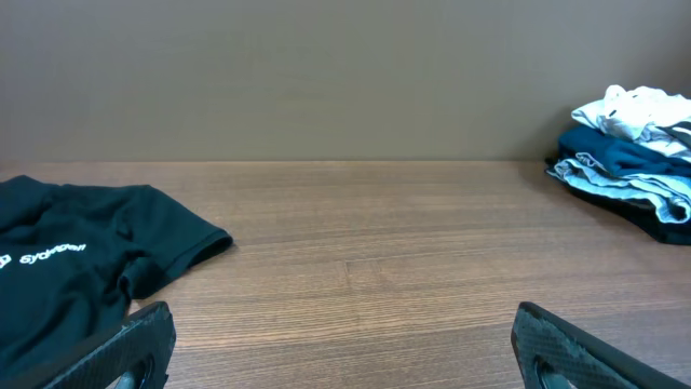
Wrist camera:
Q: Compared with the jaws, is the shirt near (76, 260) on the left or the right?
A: Left
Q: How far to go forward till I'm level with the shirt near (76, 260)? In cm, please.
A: 20.8cm
